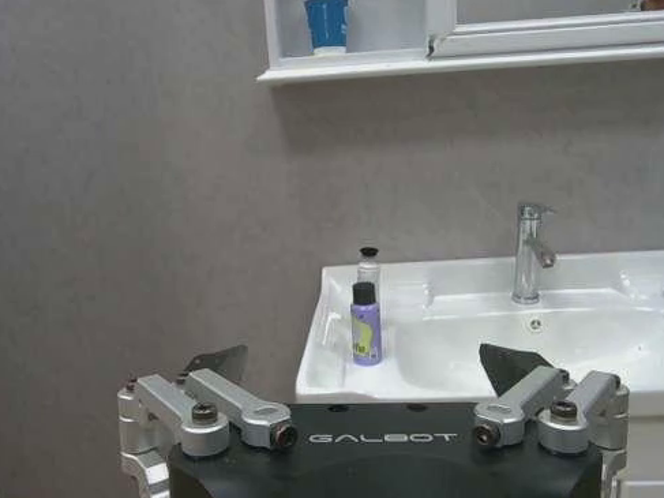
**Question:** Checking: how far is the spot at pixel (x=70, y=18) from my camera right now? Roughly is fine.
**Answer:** The depth is 103 cm.

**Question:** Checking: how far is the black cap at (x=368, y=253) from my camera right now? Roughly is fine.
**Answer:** The depth is 90 cm.

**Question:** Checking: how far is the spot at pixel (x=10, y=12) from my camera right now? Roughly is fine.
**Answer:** The depth is 104 cm.

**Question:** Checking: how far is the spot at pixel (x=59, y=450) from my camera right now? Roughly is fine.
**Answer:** The depth is 126 cm.

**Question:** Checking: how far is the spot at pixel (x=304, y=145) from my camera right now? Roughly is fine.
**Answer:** The depth is 106 cm.

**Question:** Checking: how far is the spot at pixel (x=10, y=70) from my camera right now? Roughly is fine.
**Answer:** The depth is 106 cm.

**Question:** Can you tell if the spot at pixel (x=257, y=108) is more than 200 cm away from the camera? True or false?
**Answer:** false

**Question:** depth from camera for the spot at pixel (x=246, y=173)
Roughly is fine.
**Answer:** 108 cm, roughly.

